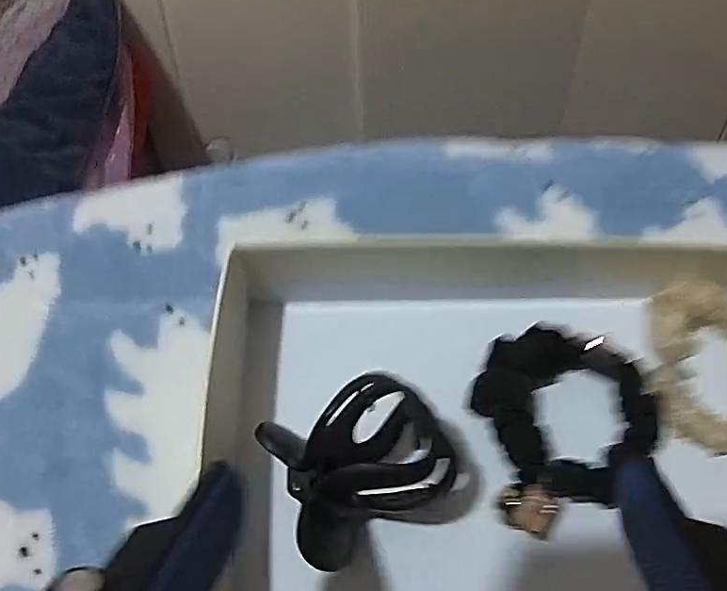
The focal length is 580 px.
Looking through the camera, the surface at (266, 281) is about 20.1 cm away.
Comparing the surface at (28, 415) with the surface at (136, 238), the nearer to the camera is the surface at (28, 415).
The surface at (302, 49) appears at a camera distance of 91.3 cm.
